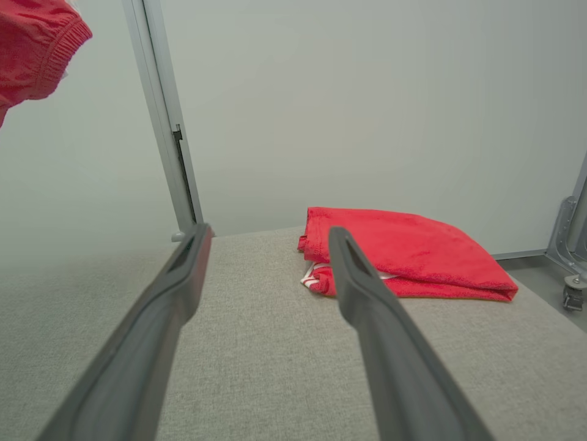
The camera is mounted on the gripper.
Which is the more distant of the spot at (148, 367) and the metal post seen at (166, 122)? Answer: The metal post seen at (166, 122).
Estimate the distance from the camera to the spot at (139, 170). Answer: 656 millimetres.
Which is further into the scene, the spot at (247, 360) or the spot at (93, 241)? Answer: The spot at (93, 241).
